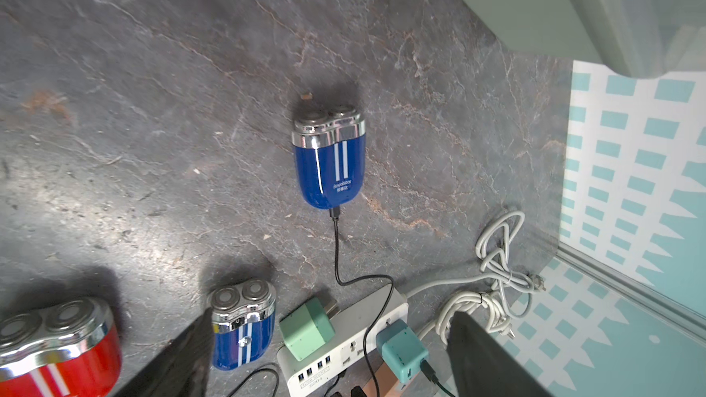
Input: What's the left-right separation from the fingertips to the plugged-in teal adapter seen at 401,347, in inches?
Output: Right: 3.2in
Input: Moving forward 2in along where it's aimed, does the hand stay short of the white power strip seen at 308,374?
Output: Yes
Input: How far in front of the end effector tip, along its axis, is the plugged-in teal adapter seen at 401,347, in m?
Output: 0.126m
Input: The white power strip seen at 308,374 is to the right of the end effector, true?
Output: No
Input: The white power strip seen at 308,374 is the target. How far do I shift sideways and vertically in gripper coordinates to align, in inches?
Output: Left: 0.8in, down: 8.0in
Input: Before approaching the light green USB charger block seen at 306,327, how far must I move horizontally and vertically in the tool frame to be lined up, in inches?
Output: Left: 0.9in, down: 5.7in
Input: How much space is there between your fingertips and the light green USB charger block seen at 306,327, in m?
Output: 0.183m
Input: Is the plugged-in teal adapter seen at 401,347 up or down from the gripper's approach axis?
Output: Down
